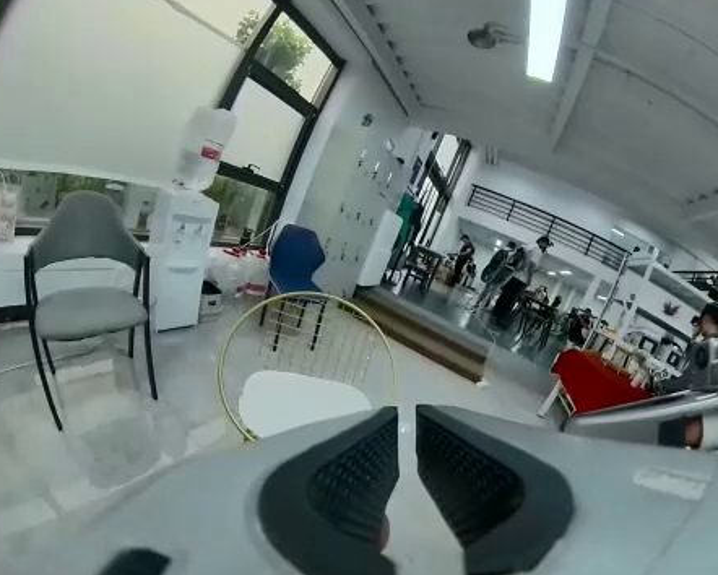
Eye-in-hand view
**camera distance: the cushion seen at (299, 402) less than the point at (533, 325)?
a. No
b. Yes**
b

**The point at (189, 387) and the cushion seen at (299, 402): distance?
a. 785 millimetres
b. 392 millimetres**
a

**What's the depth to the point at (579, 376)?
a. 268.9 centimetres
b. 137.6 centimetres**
b

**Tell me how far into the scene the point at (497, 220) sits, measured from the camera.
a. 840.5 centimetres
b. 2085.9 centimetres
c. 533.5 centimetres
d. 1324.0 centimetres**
c

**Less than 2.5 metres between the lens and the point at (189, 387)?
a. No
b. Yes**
b

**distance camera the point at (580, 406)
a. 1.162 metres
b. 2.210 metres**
a

